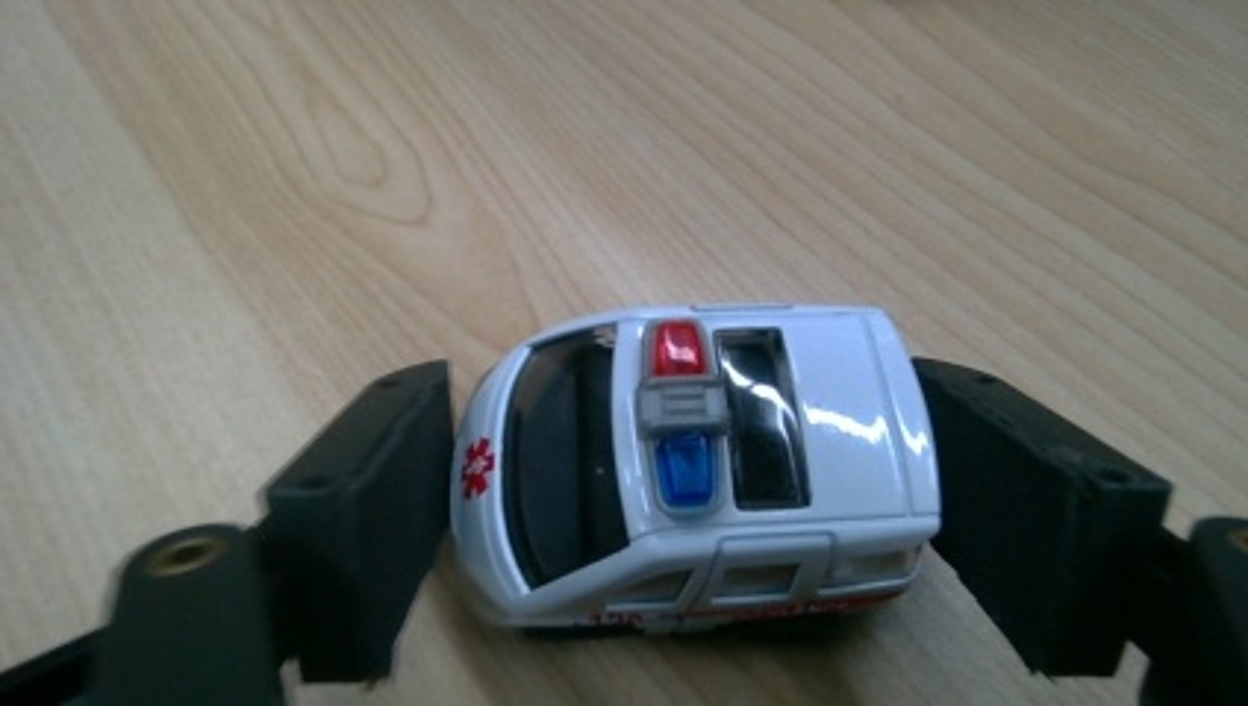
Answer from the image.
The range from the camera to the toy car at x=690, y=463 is 7 centimeters.
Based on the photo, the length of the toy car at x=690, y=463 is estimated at 6 centimeters.
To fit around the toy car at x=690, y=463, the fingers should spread 4 centimeters.
